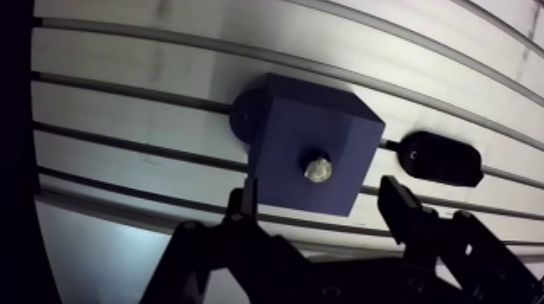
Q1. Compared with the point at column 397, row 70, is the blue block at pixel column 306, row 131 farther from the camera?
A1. no

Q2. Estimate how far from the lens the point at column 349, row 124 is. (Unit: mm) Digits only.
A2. 196

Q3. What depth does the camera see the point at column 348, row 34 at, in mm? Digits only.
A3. 238

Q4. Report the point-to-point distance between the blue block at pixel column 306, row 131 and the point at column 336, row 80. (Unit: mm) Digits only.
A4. 80

